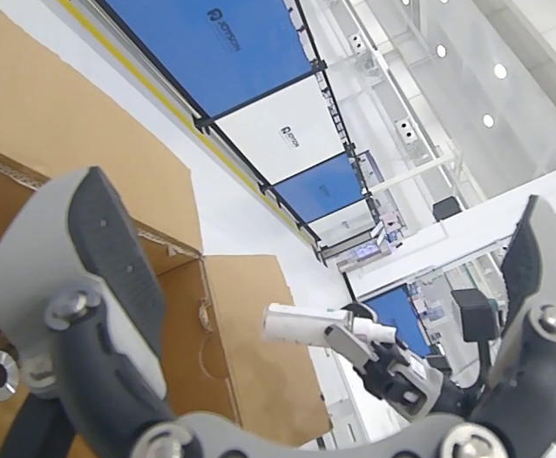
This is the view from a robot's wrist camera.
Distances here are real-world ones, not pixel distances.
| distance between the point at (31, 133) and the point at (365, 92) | 24.1 feet |
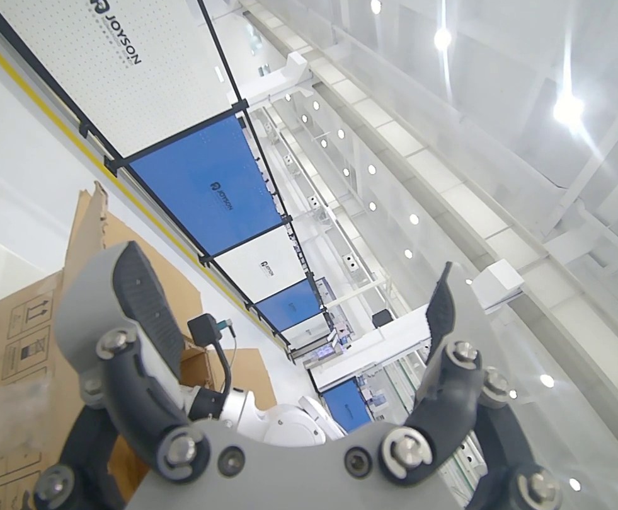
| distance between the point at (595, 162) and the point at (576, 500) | 19.5 feet |
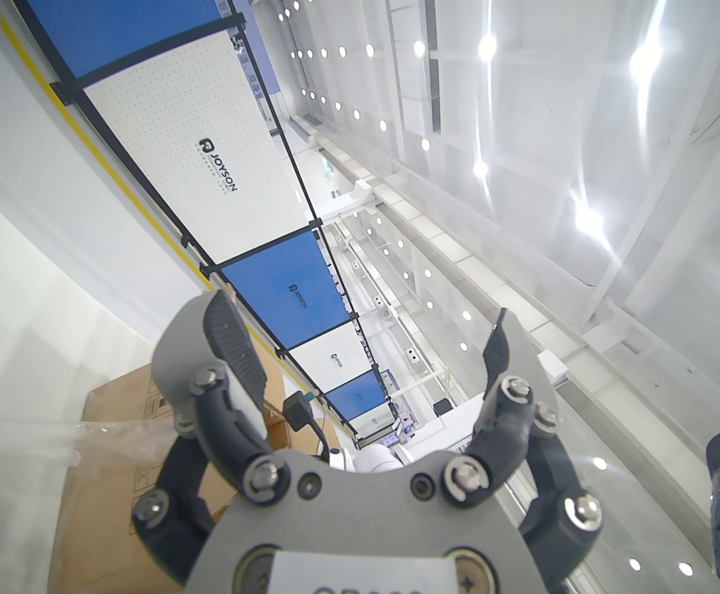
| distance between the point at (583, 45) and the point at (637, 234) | 8.1 feet |
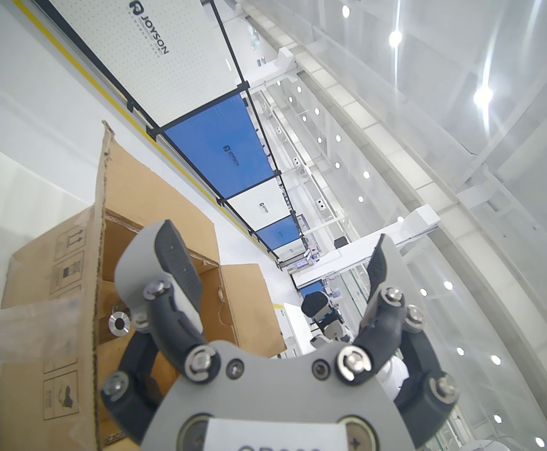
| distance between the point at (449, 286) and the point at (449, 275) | 1.1 feet |
